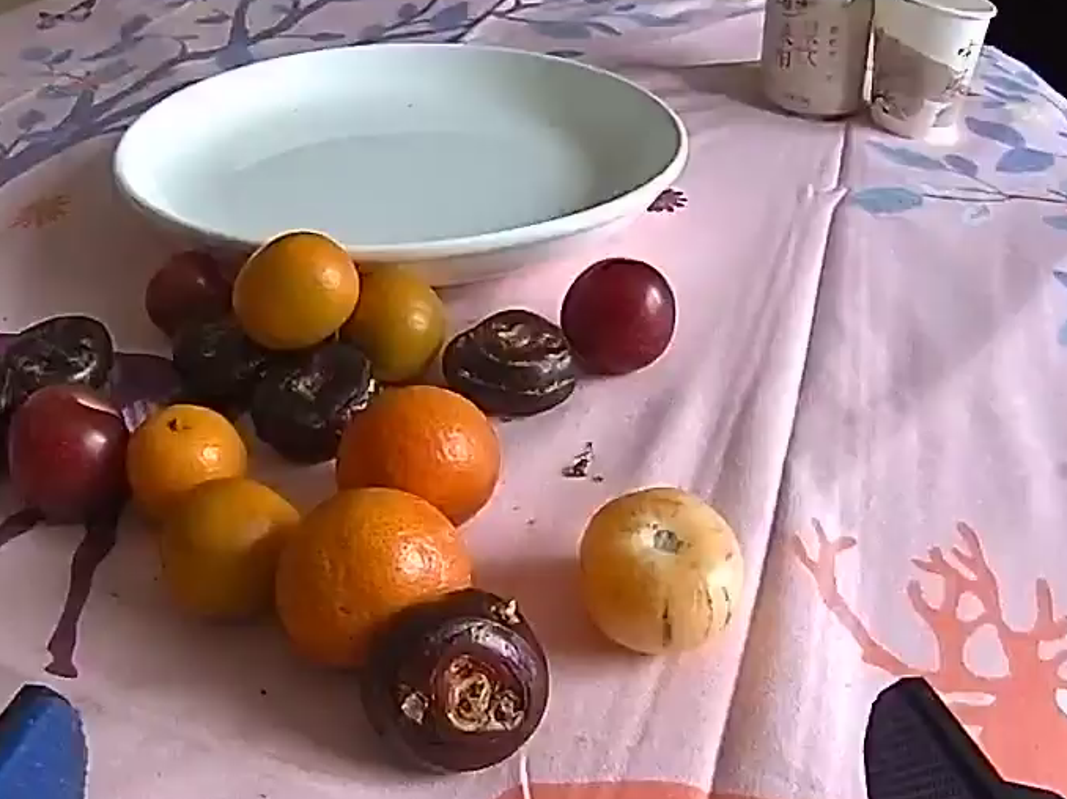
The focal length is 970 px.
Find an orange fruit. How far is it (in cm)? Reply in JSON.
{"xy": [364, 557], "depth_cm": 21.8}
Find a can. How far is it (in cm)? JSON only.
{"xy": [819, 11], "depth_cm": 48.9}
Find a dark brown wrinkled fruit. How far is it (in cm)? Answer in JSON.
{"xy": [460, 678], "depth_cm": 20.5}
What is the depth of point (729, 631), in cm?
24.6
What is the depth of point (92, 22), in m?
0.704
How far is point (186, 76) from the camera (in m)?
0.582
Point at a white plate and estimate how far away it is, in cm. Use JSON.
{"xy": [452, 159], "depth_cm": 46.1}
